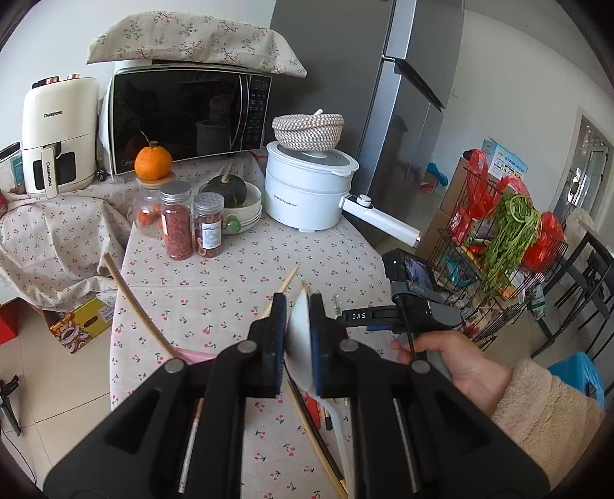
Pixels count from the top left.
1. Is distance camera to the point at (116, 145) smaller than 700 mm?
Yes
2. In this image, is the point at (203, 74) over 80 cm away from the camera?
No
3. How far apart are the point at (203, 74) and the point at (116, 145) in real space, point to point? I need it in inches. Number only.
10.5
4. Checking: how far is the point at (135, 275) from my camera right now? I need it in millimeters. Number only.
368
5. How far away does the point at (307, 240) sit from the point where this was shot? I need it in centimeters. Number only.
57.2
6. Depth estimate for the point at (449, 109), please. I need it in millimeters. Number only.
2060
